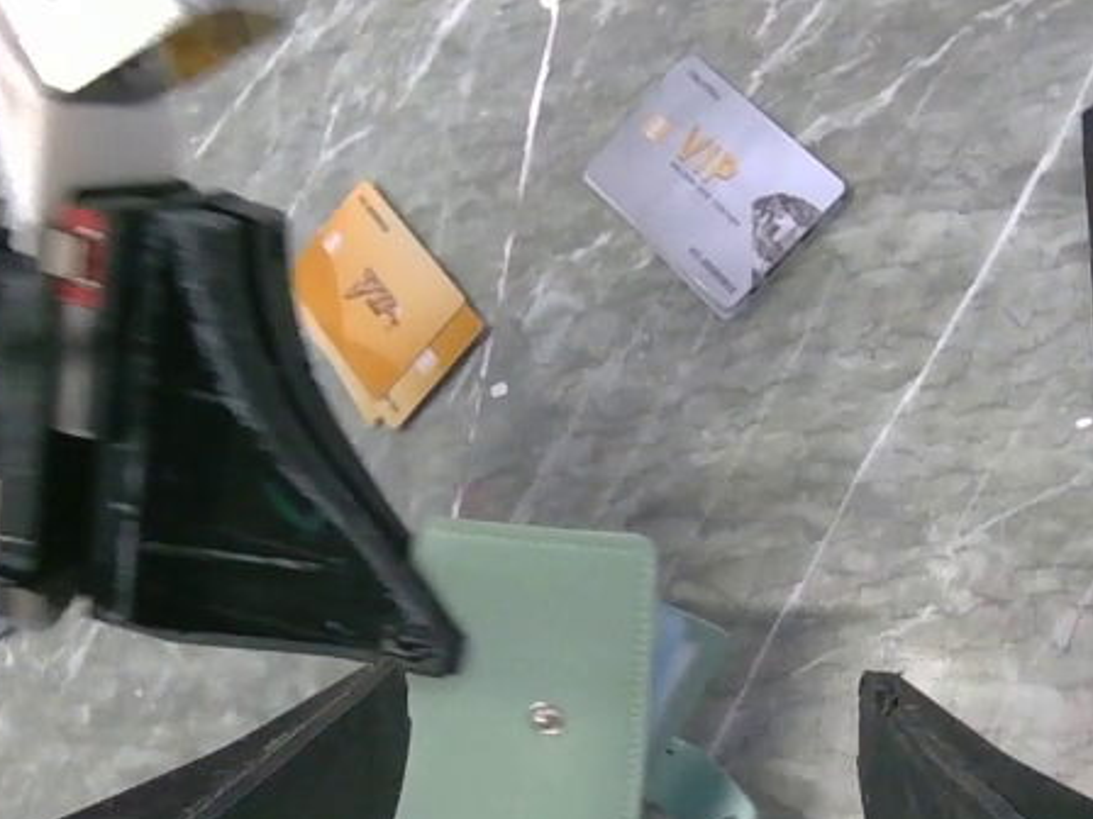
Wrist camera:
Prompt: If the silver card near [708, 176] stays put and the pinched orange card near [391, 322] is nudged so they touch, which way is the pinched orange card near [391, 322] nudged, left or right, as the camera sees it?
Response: right

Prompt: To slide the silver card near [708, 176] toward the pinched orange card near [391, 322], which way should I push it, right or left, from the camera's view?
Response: left

